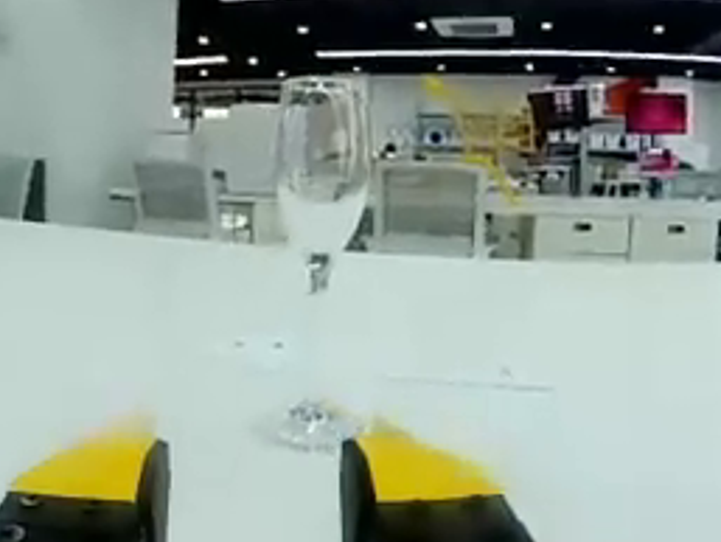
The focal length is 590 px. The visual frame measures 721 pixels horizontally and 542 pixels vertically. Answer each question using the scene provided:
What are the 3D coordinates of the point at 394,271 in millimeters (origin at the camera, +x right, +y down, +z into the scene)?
(56, 1, 997)

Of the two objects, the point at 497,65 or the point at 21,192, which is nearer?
the point at 21,192

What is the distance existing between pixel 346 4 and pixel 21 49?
338.9 cm

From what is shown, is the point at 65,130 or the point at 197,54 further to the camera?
the point at 197,54

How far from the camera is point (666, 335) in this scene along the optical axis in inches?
23.88

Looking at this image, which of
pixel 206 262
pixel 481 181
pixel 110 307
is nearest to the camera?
pixel 110 307

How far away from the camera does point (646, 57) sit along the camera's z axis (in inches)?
208.93

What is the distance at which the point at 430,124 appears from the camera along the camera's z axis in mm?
5515

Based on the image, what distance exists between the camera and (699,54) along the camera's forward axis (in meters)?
5.19

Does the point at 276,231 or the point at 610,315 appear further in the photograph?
the point at 276,231

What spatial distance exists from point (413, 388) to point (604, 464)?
17.8 cm

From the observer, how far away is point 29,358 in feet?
1.49

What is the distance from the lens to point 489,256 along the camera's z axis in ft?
7.96

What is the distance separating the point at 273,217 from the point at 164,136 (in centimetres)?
66.0

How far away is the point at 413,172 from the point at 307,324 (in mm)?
1775

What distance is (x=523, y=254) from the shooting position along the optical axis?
2445 millimetres

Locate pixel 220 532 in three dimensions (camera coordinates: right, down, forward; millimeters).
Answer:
(-62, 132, 270)

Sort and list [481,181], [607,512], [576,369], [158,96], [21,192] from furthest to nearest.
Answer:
[158,96]
[481,181]
[21,192]
[576,369]
[607,512]

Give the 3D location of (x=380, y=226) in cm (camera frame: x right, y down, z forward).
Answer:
(8.0, -18.1, 243.6)

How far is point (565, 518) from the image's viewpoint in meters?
0.29

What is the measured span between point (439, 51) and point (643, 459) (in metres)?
5.49

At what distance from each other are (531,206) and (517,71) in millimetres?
3472

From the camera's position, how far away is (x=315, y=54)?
219.58 inches
